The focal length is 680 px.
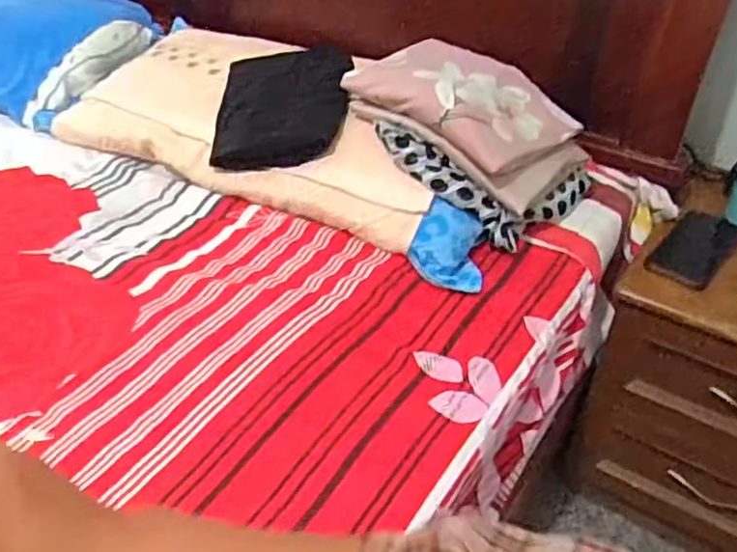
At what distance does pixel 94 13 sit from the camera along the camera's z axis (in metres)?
1.204

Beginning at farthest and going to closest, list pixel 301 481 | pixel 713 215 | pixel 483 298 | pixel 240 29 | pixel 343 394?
pixel 240 29 > pixel 713 215 > pixel 483 298 > pixel 343 394 > pixel 301 481

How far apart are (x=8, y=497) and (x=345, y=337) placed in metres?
0.450

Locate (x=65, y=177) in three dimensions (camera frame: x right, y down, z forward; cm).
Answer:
(-45.1, -14.7, 99.3)

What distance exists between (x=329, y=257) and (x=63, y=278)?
0.325 metres

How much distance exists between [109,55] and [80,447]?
79.3 centimetres

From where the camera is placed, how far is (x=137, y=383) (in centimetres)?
68.6

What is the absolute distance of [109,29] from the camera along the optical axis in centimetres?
120.3

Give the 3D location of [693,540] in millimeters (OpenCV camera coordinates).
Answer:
(508, 415, 1077)

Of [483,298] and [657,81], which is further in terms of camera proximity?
[657,81]

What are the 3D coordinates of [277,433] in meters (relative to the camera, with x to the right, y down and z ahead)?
(-0.087, 0.152, 0.648)

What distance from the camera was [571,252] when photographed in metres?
0.851

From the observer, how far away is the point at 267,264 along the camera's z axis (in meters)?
0.837

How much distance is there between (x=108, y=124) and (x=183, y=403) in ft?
1.792

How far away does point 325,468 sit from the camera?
0.624m

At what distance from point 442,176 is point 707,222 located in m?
0.451

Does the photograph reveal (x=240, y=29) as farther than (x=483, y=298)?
Yes

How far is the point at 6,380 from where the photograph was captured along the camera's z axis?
0.683m

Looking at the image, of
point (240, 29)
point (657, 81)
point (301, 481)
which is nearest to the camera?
point (301, 481)

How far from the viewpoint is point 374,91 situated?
0.886 meters

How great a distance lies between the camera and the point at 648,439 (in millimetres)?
998

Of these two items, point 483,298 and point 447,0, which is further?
point 447,0

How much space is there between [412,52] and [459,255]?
12.81 inches
